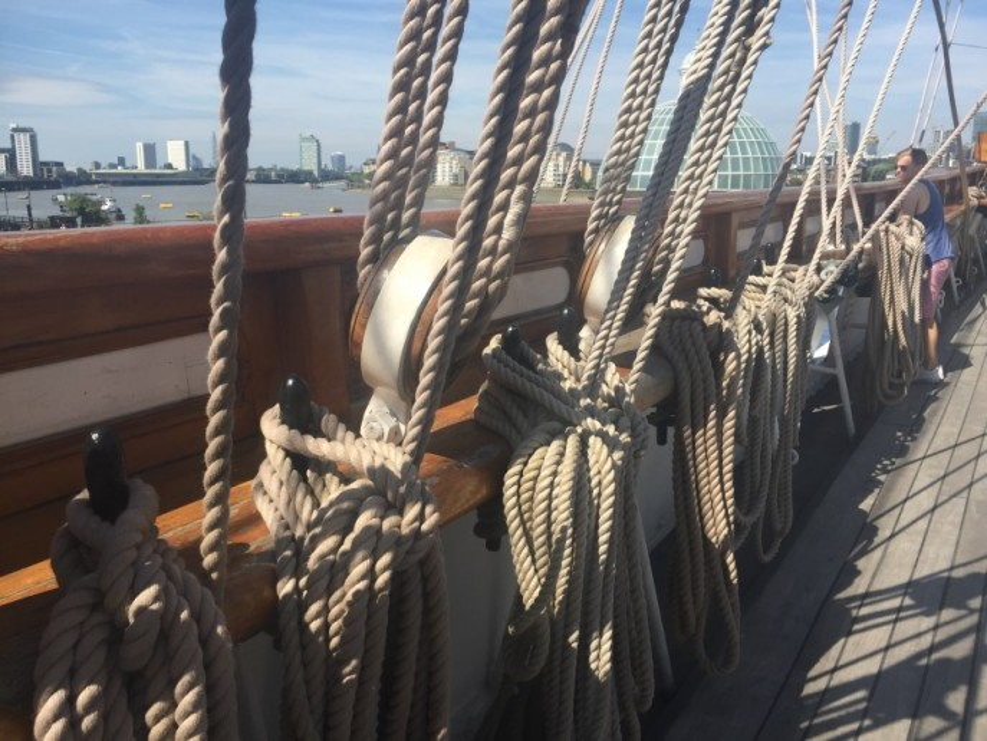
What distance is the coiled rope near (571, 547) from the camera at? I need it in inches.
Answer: The camera is separated from the coiled rope near (571, 547) by 60.2 in.
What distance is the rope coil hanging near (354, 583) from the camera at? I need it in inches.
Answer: The camera is separated from the rope coil hanging near (354, 583) by 48.7 in.
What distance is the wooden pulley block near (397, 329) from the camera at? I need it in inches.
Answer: The camera is separated from the wooden pulley block near (397, 329) by 56.1 in.
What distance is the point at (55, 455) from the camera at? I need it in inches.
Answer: The camera is separated from the point at (55, 455) by 59.4 in.
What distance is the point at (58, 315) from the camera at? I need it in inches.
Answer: The camera is separated from the point at (58, 315) by 58.1 in.
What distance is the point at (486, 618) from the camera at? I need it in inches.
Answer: The camera is separated from the point at (486, 618) by 78.5 in.
